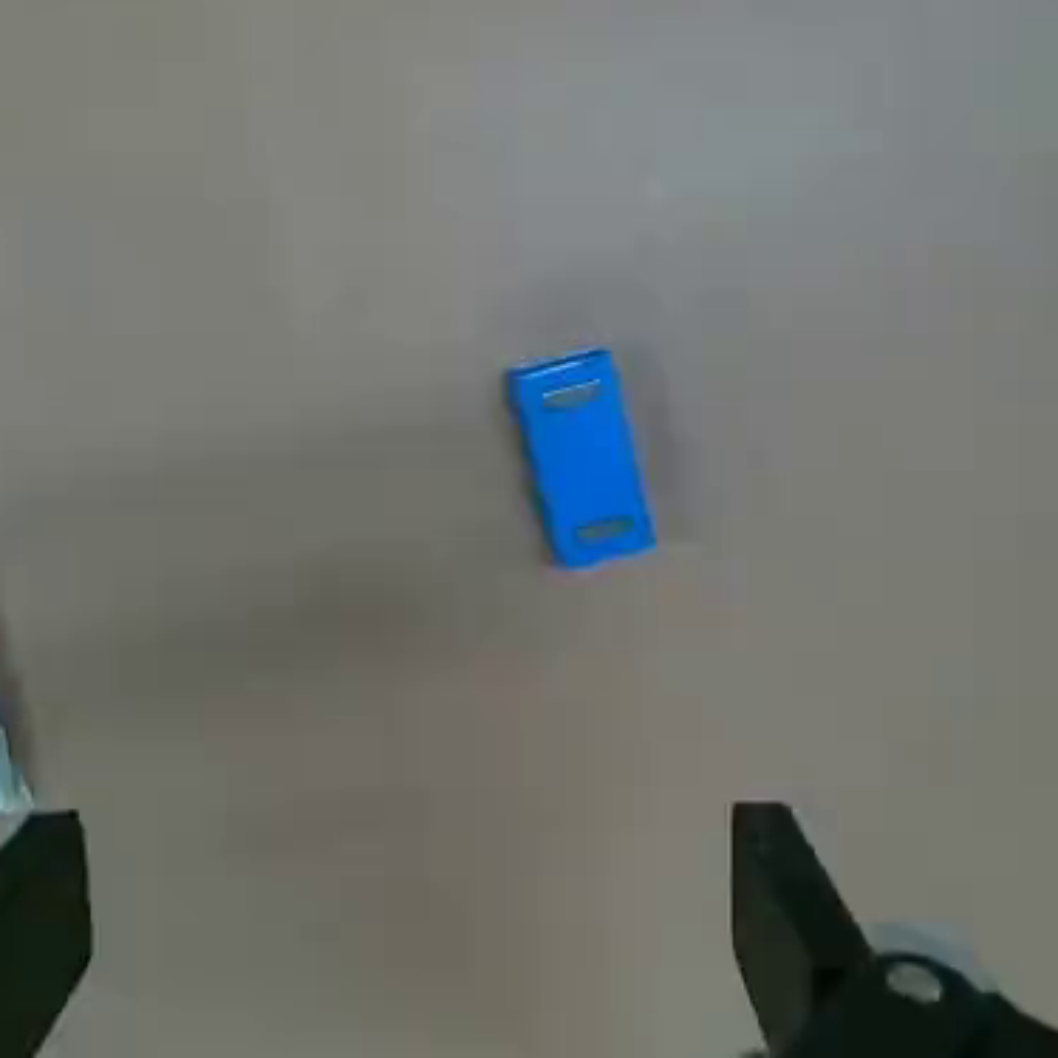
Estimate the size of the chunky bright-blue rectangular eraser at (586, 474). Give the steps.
Physical size: about 10.8 cm
Endpoints: (556, 359), (609, 558)
Size in the image = sqrt((609 - 556)^2 + (558 - 359)^2) = 206 px
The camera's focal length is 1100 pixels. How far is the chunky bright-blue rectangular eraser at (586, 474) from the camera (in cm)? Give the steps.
Distance from the camera = focal length * physical size / size in the image = 1100 * 10.8 / 206 = 57.7 cm
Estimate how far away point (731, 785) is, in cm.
62.2
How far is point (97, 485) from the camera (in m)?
0.606
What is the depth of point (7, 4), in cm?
57.0
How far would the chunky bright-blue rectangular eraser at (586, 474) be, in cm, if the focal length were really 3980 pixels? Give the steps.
Distance from the camera = focal length * physical size / size in the image = 3980 * 10.8 / 206 = 208.7 cm
